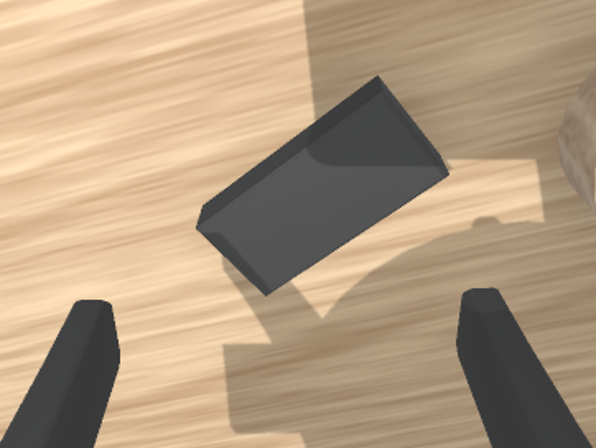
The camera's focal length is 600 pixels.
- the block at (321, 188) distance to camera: 5 inches.
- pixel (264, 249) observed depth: 5 inches.
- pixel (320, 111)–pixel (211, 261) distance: 2 inches.
